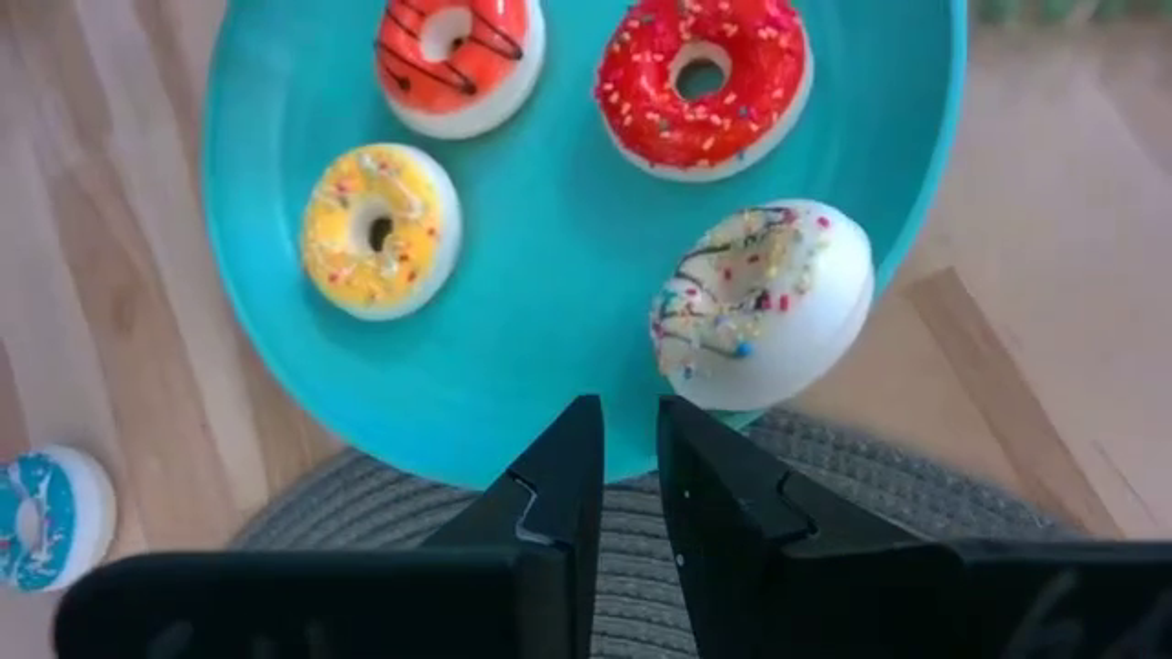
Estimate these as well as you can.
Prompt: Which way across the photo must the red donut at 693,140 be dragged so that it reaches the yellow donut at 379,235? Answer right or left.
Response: left

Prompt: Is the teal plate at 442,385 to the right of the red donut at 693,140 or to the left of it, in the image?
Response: left

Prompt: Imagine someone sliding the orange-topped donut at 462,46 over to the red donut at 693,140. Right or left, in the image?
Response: right

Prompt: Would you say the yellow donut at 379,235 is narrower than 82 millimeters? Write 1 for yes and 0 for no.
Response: 1

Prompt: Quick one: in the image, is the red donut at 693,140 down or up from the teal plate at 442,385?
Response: up

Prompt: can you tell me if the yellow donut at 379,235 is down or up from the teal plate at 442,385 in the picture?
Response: up

